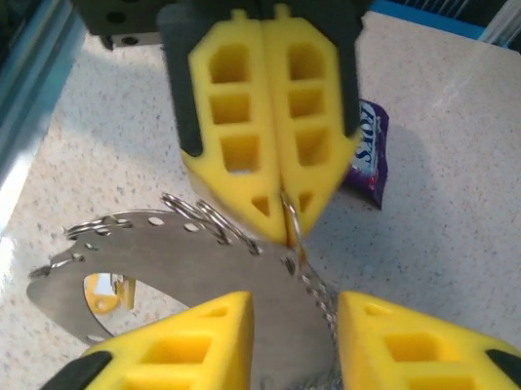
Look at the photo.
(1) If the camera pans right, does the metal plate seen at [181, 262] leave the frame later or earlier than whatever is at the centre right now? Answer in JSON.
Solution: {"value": "earlier"}
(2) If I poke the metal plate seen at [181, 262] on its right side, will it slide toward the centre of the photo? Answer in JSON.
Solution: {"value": "no"}
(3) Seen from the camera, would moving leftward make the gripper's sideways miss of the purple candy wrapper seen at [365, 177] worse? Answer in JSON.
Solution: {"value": "yes"}
